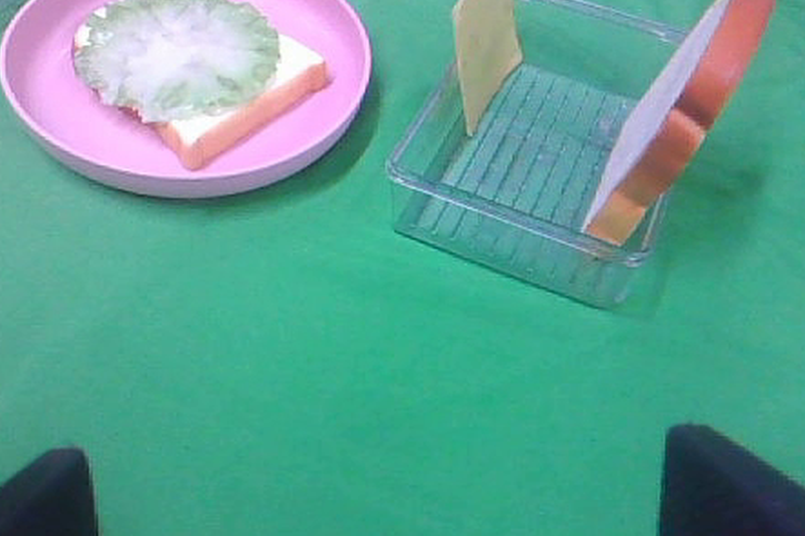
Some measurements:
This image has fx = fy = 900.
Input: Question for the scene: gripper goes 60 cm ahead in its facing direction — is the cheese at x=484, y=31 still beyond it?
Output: no
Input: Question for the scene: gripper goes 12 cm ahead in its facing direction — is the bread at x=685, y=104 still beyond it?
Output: yes
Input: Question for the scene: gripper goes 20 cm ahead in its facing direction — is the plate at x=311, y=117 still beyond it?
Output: yes
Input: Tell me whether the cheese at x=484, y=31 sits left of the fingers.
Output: no
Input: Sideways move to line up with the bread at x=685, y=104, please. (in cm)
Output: right by 14.4 cm
